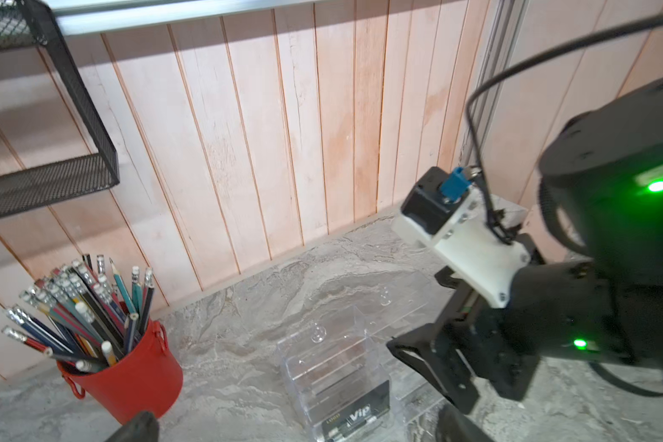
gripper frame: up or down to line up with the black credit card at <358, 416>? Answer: Down
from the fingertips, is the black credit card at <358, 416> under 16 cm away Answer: No
